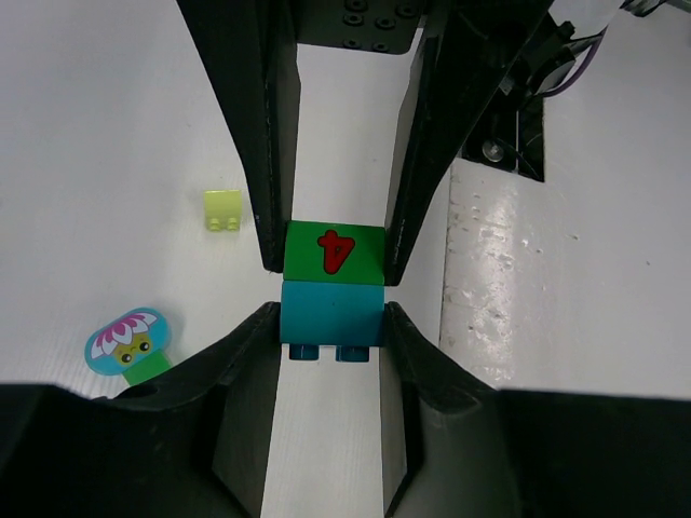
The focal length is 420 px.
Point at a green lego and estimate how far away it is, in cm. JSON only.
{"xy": [325, 253], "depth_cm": 13.0}
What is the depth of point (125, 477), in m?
0.050
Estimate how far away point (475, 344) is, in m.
0.442
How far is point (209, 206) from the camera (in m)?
0.363
